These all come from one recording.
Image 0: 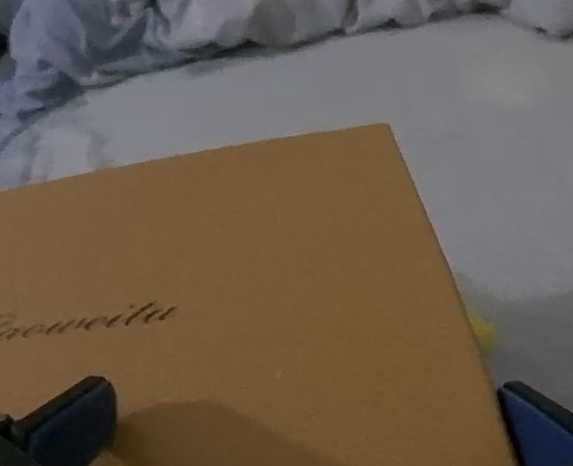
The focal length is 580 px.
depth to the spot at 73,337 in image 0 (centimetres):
16.7
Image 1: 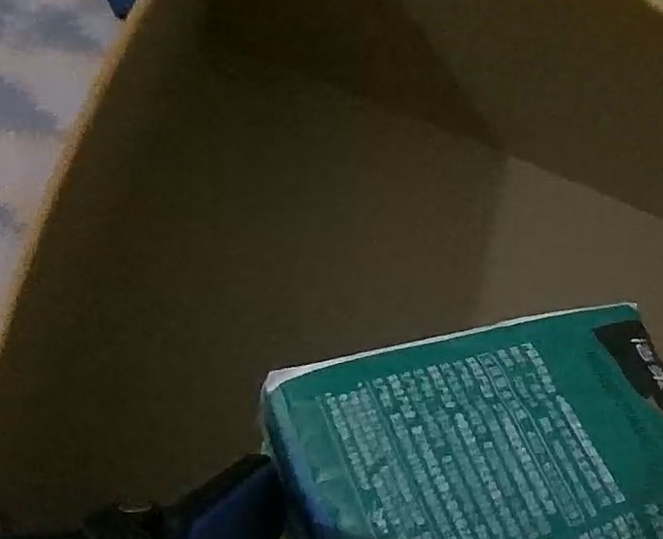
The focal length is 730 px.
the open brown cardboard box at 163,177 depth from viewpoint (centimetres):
24.6
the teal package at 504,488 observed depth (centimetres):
12.4
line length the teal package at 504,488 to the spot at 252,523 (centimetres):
4.6
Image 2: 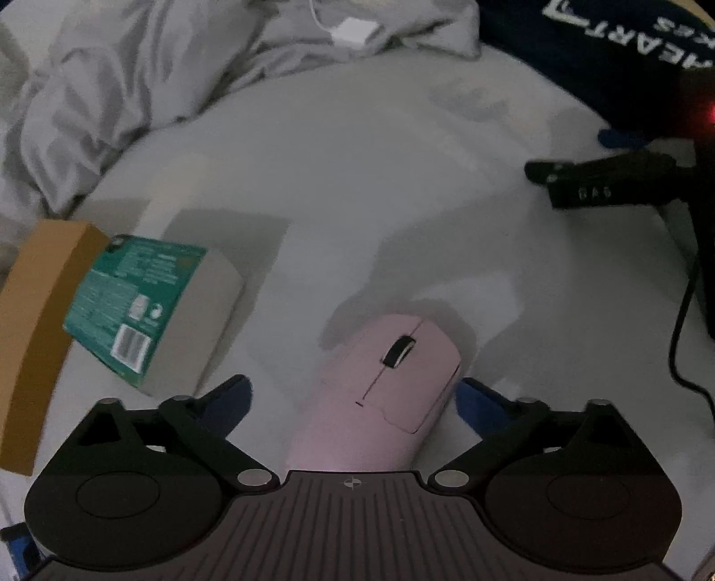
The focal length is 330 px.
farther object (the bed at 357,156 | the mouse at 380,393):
bed
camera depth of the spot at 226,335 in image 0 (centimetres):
15.7
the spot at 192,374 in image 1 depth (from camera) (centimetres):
23.3
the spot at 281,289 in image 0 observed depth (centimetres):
16.9
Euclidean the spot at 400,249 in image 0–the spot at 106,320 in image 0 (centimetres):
9.2
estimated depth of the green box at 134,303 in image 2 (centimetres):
17.9
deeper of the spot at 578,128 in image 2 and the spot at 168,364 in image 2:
spot at 578,128 in image 2
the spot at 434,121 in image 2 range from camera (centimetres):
26.1
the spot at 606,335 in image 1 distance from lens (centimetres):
14.6
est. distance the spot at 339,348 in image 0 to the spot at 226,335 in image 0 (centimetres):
3.2
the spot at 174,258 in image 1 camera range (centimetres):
24.1
